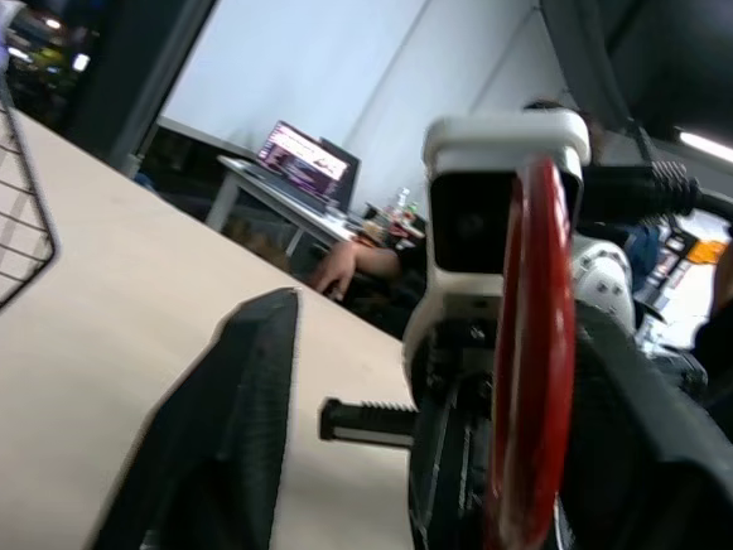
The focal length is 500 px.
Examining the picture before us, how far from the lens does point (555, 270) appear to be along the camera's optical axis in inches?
2.42

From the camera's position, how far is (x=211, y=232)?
0.595m

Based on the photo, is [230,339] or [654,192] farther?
[654,192]

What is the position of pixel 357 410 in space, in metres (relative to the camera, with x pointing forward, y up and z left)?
(0.220, -0.060, 0.004)

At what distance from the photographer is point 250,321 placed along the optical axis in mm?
81

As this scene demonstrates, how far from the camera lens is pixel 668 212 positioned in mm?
137

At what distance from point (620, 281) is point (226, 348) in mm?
218

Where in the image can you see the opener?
(529, 368)

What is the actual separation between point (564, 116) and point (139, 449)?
0.129 meters

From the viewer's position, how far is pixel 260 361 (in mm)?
73

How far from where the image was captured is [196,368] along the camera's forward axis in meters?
0.072

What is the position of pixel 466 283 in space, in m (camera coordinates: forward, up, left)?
(0.159, -0.003, -0.032)

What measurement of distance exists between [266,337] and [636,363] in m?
0.054

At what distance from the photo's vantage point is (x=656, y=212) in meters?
0.138

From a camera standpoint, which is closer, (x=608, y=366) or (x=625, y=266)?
(x=608, y=366)

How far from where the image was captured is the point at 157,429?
64mm

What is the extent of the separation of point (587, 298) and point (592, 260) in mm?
19
